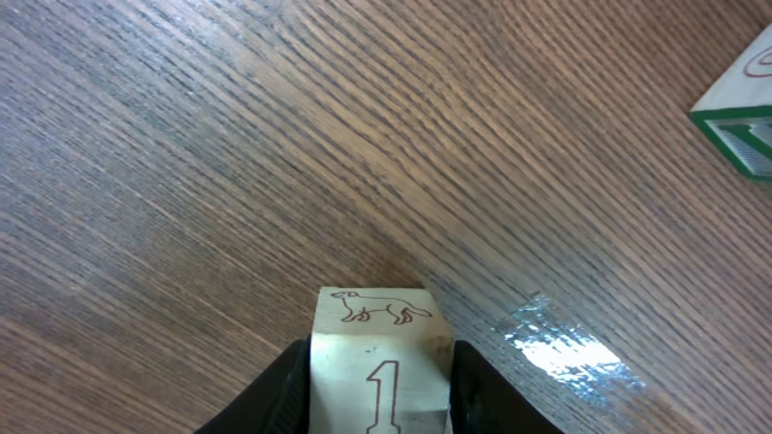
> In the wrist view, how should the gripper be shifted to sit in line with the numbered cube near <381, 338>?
0 mm right and 15 mm up
